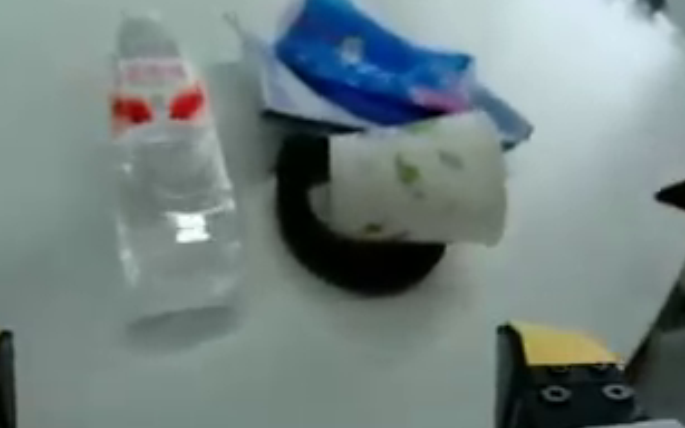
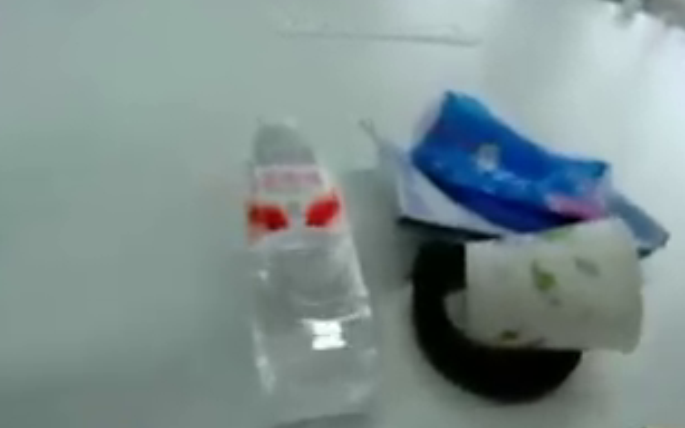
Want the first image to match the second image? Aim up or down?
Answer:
up
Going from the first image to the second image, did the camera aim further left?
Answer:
yes
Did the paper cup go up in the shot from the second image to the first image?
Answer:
yes
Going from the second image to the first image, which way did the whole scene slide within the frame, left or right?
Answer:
left
